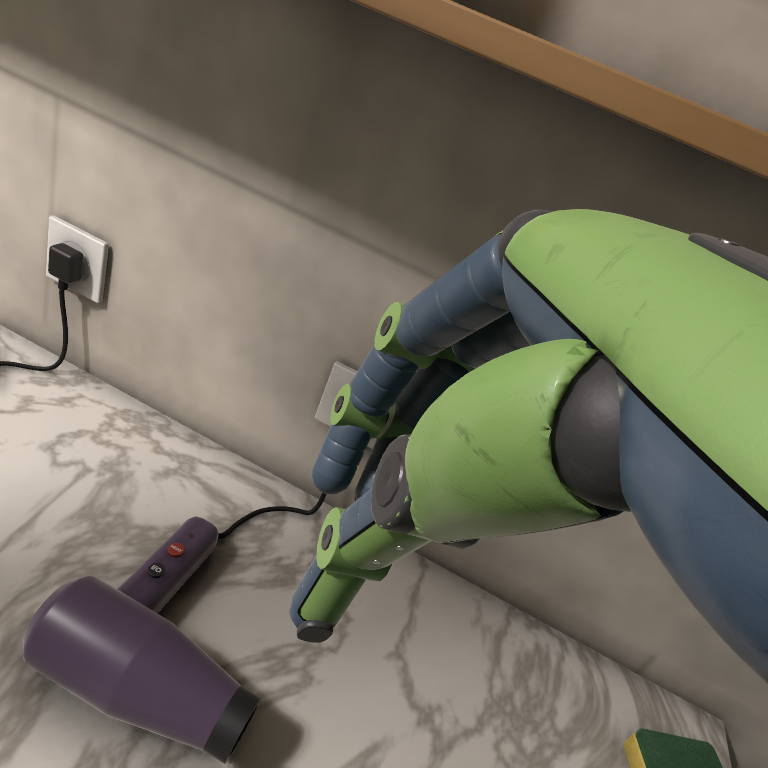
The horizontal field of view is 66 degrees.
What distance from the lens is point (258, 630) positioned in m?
0.600

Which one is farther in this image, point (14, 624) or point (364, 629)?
point (364, 629)

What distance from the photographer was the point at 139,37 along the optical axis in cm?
60.5

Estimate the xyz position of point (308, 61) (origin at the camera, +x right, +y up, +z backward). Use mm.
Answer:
(-71, 305, -560)

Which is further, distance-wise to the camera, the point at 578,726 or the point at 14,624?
the point at 578,726

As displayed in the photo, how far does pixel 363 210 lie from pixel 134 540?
0.424m

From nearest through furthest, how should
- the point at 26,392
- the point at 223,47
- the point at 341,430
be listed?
the point at 341,430 < the point at 223,47 < the point at 26,392

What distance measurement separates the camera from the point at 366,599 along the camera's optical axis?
67.7 centimetres

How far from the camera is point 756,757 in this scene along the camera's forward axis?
28.41 inches

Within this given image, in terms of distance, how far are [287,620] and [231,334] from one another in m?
0.334

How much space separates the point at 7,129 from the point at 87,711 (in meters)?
0.644

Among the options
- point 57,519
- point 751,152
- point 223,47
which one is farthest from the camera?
point 57,519

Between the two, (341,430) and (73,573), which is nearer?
(341,430)

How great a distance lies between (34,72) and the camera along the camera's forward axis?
0.661 metres

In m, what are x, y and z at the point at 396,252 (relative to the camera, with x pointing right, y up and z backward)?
(0.013, 0.135, -0.609)

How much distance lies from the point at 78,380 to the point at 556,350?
2.769 feet

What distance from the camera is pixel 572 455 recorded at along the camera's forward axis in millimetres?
80

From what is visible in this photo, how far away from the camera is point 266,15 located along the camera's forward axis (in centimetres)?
55.6

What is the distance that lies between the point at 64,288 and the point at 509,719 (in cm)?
71.8

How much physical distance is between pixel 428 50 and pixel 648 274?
52.2 centimetres

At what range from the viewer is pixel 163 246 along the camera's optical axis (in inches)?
27.57

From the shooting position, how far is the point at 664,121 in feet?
1.099

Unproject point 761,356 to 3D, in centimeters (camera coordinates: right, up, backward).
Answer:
(3.9, 0.3, -6.2)
